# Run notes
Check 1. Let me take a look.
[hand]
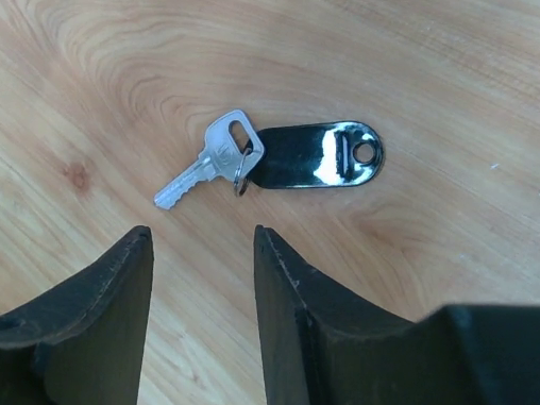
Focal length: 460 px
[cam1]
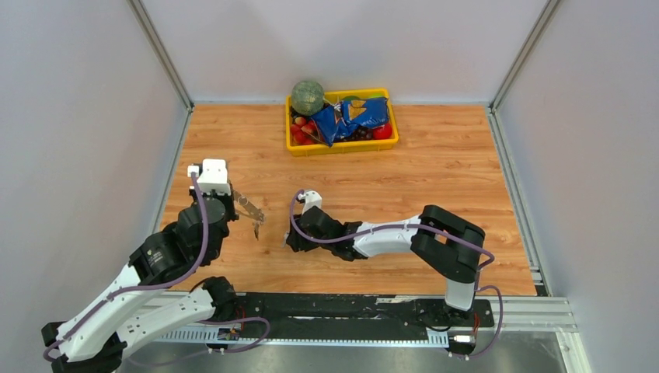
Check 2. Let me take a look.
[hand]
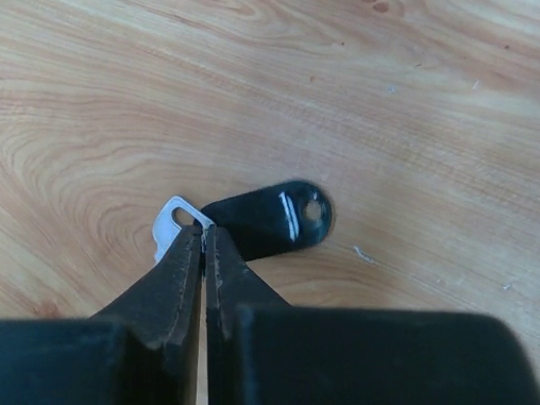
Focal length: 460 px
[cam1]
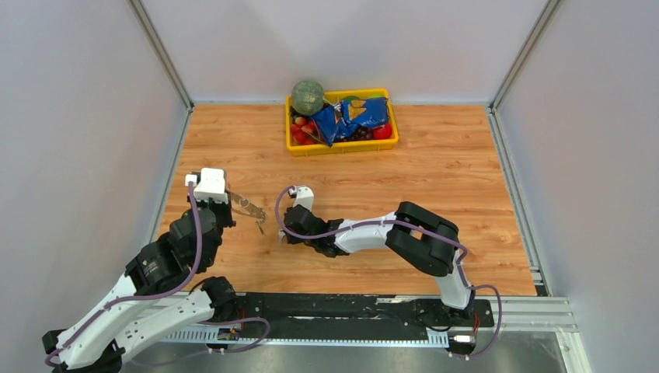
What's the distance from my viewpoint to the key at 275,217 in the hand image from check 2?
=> 5.9 inches.
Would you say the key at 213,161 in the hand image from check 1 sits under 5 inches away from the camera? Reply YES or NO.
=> NO.
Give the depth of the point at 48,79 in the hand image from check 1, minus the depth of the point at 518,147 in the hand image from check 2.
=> 2.6 inches.
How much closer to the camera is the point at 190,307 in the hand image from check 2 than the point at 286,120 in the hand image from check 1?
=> 3.1 inches.
